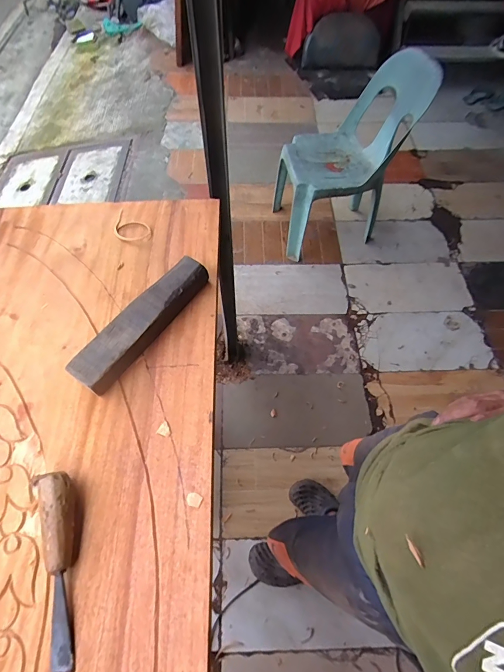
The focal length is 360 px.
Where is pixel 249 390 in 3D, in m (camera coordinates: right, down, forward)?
(-0.009, 0.226, 1.503)

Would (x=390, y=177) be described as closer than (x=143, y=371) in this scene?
No

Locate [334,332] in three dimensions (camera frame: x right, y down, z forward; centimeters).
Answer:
(37.9, -1.7, 164.6)

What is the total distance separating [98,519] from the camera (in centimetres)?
45.1

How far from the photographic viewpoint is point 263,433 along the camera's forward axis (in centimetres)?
142.3

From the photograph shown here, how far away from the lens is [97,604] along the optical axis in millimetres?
410

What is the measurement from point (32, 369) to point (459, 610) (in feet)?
1.93

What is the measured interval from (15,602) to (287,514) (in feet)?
3.28

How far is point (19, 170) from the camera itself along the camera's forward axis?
2.28 metres

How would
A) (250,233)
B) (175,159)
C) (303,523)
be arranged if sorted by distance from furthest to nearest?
1. (175,159)
2. (250,233)
3. (303,523)

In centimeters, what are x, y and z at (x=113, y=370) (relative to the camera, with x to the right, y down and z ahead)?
(-19.9, 5.0, 51.8)

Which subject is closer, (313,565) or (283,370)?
(313,565)

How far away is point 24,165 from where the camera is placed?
230.6 centimetres

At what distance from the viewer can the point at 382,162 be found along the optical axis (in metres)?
1.48

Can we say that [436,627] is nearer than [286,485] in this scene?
Yes

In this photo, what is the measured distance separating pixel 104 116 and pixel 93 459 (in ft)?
8.62

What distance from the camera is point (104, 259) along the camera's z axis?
2.164ft

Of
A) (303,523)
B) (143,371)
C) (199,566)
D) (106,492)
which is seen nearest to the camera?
(199,566)

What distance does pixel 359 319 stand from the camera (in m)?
1.70

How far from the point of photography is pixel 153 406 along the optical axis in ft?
1.71

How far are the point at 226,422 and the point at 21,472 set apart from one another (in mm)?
989

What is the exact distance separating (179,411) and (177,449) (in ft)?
0.17

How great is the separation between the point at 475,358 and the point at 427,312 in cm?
28.2
